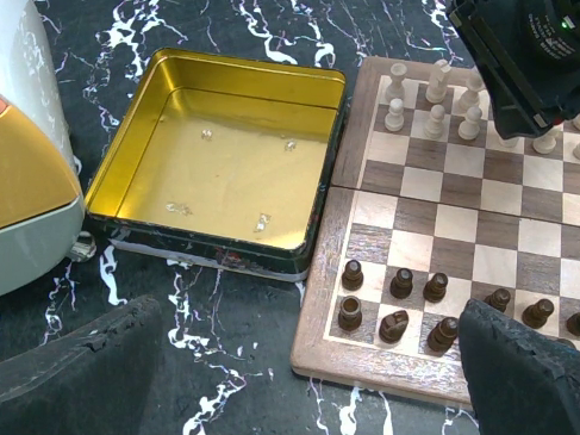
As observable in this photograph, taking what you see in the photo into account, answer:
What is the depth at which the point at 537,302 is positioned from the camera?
0.322m

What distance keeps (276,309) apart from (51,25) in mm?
399

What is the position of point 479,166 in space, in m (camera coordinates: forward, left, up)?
(0.403, -0.151, 0.040)

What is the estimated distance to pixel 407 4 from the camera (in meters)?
0.535

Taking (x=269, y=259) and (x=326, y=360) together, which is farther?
(x=269, y=259)

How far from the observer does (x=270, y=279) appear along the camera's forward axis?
400mm

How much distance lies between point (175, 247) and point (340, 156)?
147 mm

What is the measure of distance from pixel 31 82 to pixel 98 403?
26.9 centimetres

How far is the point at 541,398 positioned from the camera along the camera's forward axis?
3.59 inches

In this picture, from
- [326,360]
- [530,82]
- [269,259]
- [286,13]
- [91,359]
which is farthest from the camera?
[286,13]

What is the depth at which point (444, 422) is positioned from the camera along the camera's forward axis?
33.7 centimetres

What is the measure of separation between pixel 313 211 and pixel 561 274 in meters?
0.182

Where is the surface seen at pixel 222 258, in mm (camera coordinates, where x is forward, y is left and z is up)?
(389, 50, -31)

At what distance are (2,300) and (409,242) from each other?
1.046 feet

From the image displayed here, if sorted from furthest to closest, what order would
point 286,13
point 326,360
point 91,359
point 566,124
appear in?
point 286,13
point 566,124
point 326,360
point 91,359

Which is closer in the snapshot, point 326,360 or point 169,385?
point 326,360

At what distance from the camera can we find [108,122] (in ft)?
1.610

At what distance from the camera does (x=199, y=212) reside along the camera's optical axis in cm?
43.0

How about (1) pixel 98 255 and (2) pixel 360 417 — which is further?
(1) pixel 98 255

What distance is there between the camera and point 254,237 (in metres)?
0.413

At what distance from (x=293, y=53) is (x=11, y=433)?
48.1 cm

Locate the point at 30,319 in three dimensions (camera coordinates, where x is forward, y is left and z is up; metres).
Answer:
(0.401, 0.199, -0.079)

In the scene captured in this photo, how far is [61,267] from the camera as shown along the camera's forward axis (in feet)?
1.380
